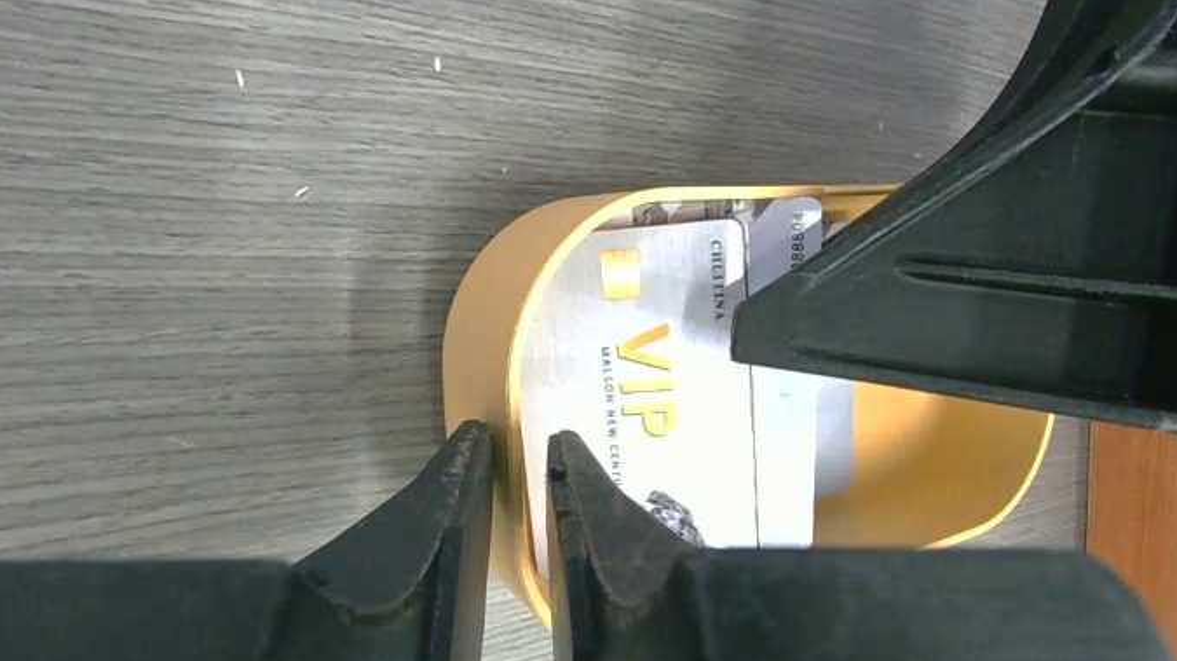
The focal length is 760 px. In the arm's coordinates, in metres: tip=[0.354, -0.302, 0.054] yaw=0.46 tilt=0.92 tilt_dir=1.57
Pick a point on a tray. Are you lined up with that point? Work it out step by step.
Tray: pixel (482, 323)
Where the gripper would land if it went straight down: (515, 442)
Gap right in the picture ≈ -0.002 m
Gap up in the picture ≈ 0.023 m
Picture right, in the arm's axes = (cos(yaw), sin(yaw)) = (cos(0.46), sin(0.46)) = (0.896, 0.444)
Picture up, in the arm's axes = (-sin(yaw), cos(yaw)) = (-0.444, 0.896)
Move = gap right × picture right + gap up × picture up = -0.002 × (0.896, 0.444) + 0.023 × (-0.444, 0.896) = (-0.012, 0.020) m
New position = tip + move = (0.354, -0.302) + (-0.012, 0.020) = (0.342, -0.282) m
Distance to move = √((-0.012)² + 0.020²) = 0.023 m
Lined up (within 0.02 m)? 0.023 ≥ 0.02, so no
